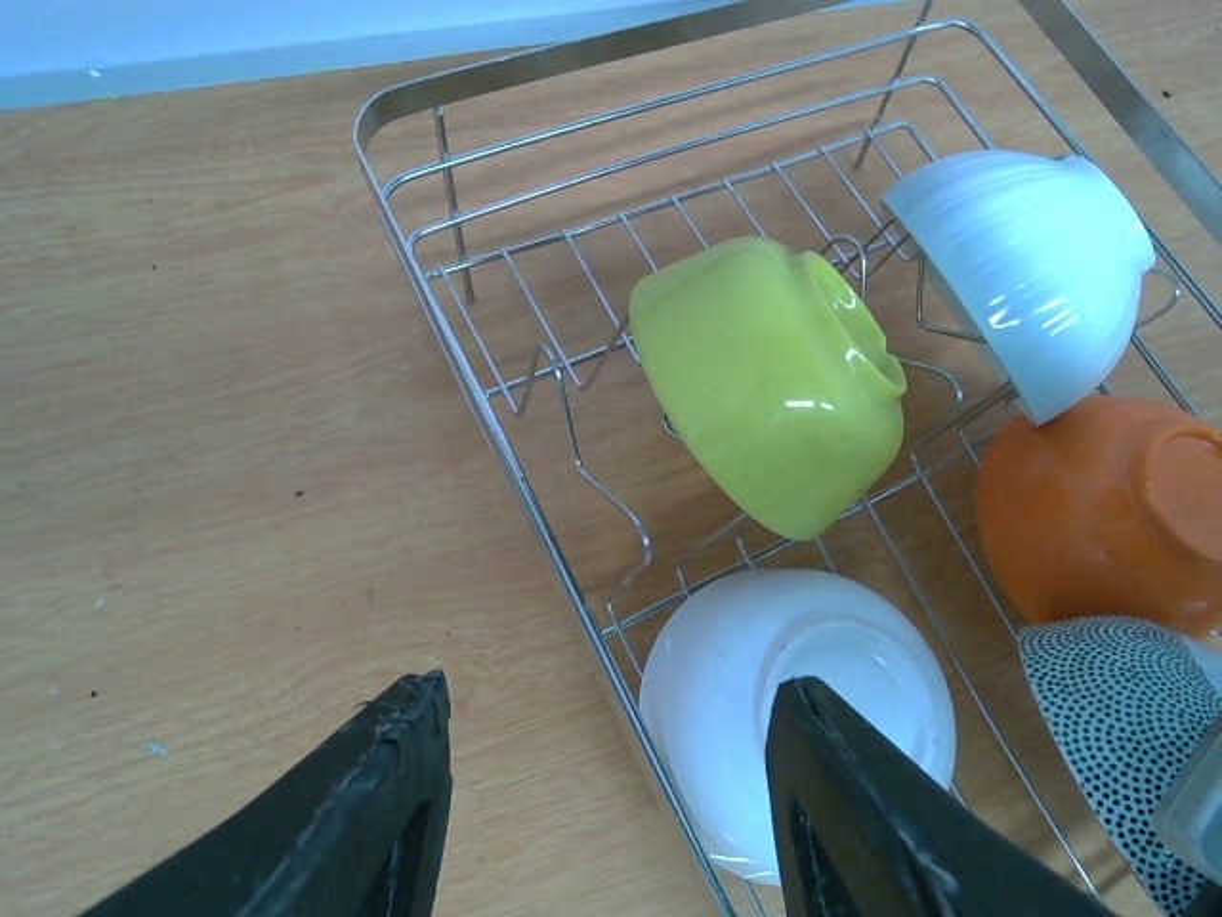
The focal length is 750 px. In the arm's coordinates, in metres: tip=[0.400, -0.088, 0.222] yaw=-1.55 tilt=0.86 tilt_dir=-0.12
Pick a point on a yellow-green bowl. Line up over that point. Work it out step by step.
Yellow-green bowl: pixel (778, 383)
Going straight down, the gripper lands at: (521, 749)
Offset right in the image ≈ 0.065 m
Offset up in the image ≈ 0.102 m
Image right, in the arm's axes = (cos(yaw), sin(yaw)) = (cos(-1.55), sin(-1.55)) = (0.021, -1.000)
Image up, in the arm's axes = (-sin(yaw), cos(yaw)) = (1.000, 0.021)
Move = offset right × image right + offset up × image up = 0.065 × (0.021, -1.000) + 0.102 × (1.000, 0.021) = (0.103, -0.063) m
Target = tip + move = (0.400, -0.088) + (0.103, -0.063) = (0.503, -0.151) m
Distance to move = √(0.103² + (-0.063)²) = 0.121 m
Lined up to begin with (within 0.02 m)? 0.121 ≥ 0.02, so no
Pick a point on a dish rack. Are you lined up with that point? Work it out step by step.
Dish rack: pixel (524, 230)
Going straight down, the gripper lands at: (521, 749)
Offset right in the image ≈ -0.013 m
Offset up in the image ≈ 0.241 m
Image right, in the arm's axes = (cos(yaw), sin(yaw)) = (cos(-1.55), sin(-1.55)) = (0.021, -1.000)
Image up, in the arm's axes = (-sin(yaw), cos(yaw)) = (1.000, 0.021)
Move = offset right × image right + offset up × image up = -0.013 × (0.021, -1.000) + 0.241 × (1.000, 0.021) = (0.241, 0.018) m
Target = tip + move = (0.400, -0.088) + (0.241, 0.018) = (0.641, -0.070) m
Distance to move = √(0.241² + 0.018²) = 0.242 m
Lined up (within 0.02 m)? 0.242 ≥ 0.02, so no
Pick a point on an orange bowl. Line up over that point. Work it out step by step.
Orange bowl: pixel (1100, 497)
Going straight down, the gripper lands at: (521, 749)
Offset right in the image ≈ 0.213 m
Offset up in the image ≈ 0.092 m
Image right, in the arm's axes = (cos(yaw), sin(yaw)) = (cos(-1.55), sin(-1.55)) = (0.021, -1.000)
Image up, in the arm's axes = (-sin(yaw), cos(yaw)) = (1.000, 0.021)
Move = offset right × image right + offset up × image up = 0.213 × (0.021, -1.000) + 0.092 × (1.000, 0.021) = (0.096, -0.211) m
Target = tip + move = (0.400, -0.088) + (0.096, -0.211) = (0.496, -0.299) m
Distance to move = √(0.096² + (-0.211)²) = 0.232 m
Lined up to begin with (within 0.02 m)? 0.232 ≥ 0.02, so no
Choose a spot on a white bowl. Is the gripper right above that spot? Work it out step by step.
White bowl: pixel (1037, 249)
Going straight down, the gripper lands at: (521, 749)
Offset right in the image ≈ 0.164 m
Offset up in the image ≈ 0.163 m
Image right, in the arm's axes = (cos(yaw), sin(yaw)) = (cos(-1.55), sin(-1.55)) = (0.021, -1.000)
Image up, in the arm's axes = (-sin(yaw), cos(yaw)) = (1.000, 0.021)
Move = offset right × image right + offset up × image up = 0.164 × (0.021, -1.000) + 0.163 × (1.000, 0.021) = (0.166, -0.161) m
Target = tip + move = (0.400, -0.088) + (0.166, -0.161) = (0.566, -0.249) m
Distance to move = √(0.166² + (-0.161)²) = 0.231 m
Lined up (within 0.02 m)? 0.231 ≥ 0.02, so no
